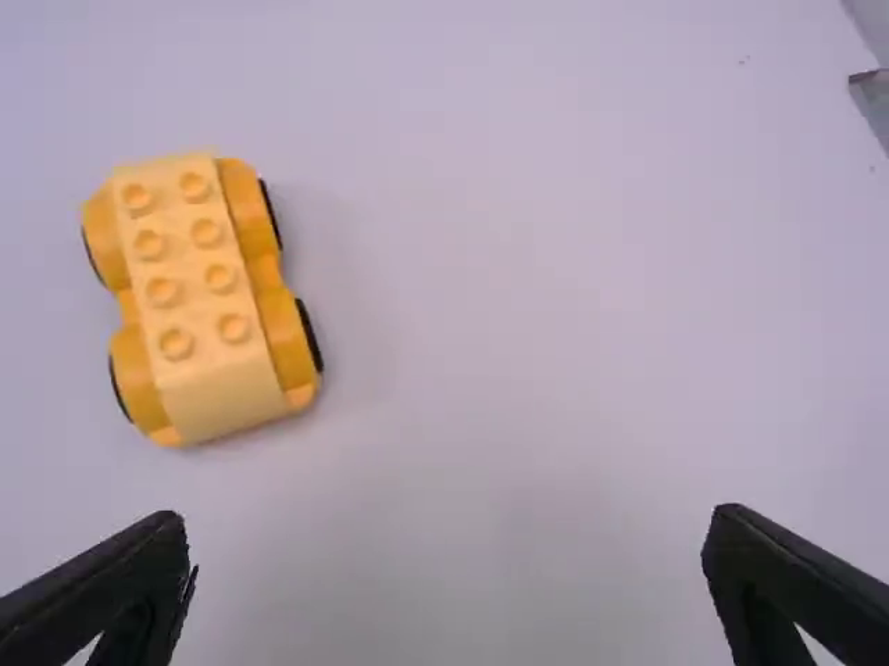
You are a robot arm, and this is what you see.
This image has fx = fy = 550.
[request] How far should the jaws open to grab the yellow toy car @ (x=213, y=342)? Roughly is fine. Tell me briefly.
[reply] Somewhere near 51 millimetres.
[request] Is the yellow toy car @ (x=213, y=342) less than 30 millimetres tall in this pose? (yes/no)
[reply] no
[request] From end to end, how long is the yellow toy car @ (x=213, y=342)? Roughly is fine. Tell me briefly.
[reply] About 89 millimetres.
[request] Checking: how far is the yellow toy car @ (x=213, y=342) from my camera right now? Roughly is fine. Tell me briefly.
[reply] Maybe 157 millimetres.
